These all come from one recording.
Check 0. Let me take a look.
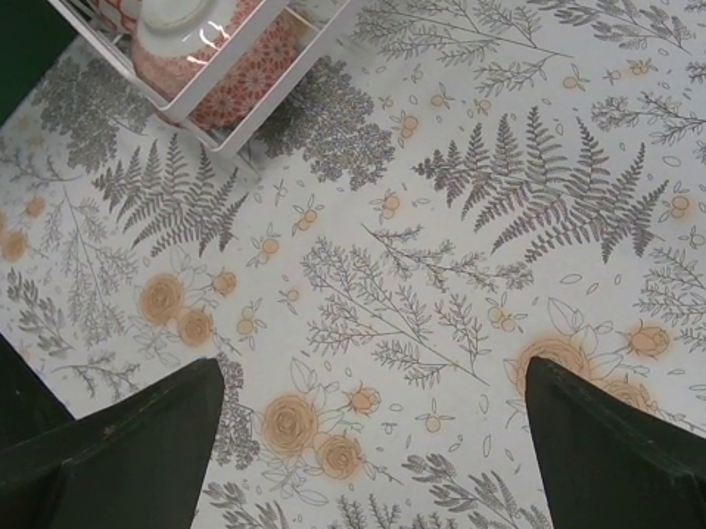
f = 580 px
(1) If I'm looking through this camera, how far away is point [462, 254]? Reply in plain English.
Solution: Seen from the camera, point [462, 254] lies at a depth of 36.9 cm.
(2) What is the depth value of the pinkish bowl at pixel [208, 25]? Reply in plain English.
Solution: The pinkish bowl at pixel [208, 25] appears at a camera distance of 36.6 cm.
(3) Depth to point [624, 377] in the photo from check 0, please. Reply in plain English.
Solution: The photo places point [624, 377] in the photo from check 0 at a depth of 31.4 cm.
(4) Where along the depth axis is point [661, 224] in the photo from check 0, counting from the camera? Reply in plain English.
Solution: The range from the camera to point [661, 224] in the photo from check 0 is 33.0 cm.
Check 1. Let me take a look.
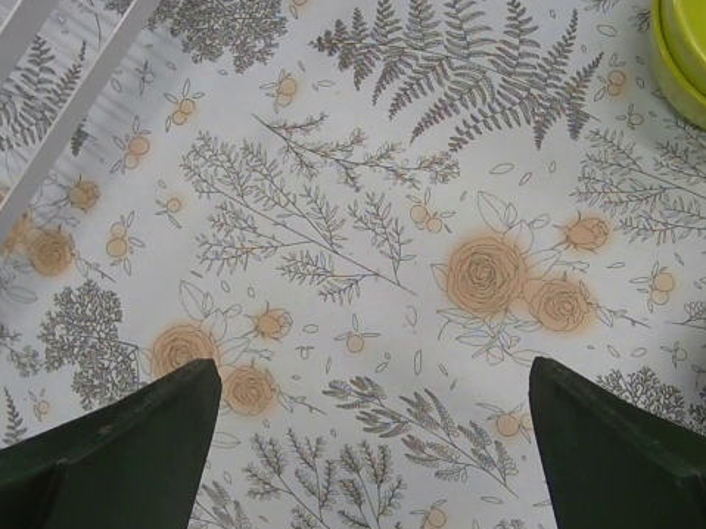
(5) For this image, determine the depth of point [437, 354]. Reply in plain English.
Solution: Along the camera's viewing axis, point [437, 354] is 29.9 cm out.
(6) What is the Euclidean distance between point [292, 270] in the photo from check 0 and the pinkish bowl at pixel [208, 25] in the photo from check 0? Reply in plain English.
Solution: The estimated distance from the pinkish bowl at pixel [208, 25] in the photo from check 0 to point [292, 270] in the photo from check 0 is 16.4 cm.
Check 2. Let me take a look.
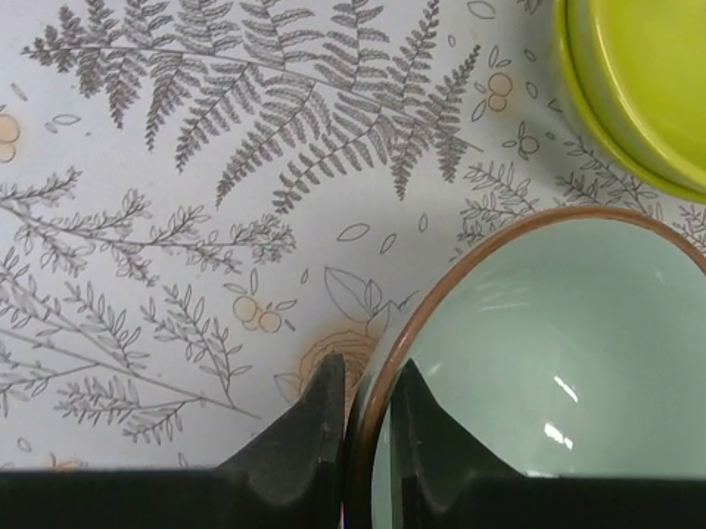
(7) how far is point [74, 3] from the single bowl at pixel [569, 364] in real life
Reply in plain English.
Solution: The 3D distance between the single bowl at pixel [569, 364] and point [74, 3] comes to 20.3 cm.
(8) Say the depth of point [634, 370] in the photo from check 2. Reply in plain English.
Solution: The z-distance from the camera to point [634, 370] in the photo from check 2 is 16.1 cm.
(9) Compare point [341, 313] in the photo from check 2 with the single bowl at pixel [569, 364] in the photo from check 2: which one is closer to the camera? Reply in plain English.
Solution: Between point [341, 313] in the photo from check 2 and the single bowl at pixel [569, 364] in the photo from check 2, the one that comes first in depth is the single bowl at pixel [569, 364] in the photo from check 2.
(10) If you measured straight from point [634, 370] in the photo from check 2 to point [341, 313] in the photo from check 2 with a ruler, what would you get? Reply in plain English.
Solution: The 3D distance between point [634, 370] in the photo from check 2 and point [341, 313] in the photo from check 2 comes to 10.4 cm.
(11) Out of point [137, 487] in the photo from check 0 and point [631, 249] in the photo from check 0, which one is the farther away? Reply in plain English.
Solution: Given point [137, 487] in the photo from check 0 and point [631, 249] in the photo from check 0, the farther one from the lens is point [631, 249] in the photo from check 0.
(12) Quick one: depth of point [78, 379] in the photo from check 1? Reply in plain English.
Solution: Point [78, 379] in the photo from check 1 lies at roughly 33.5 cm from the camera.
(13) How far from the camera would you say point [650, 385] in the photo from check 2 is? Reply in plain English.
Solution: Point [650, 385] in the photo from check 2 sits 16.0 cm from the camera.
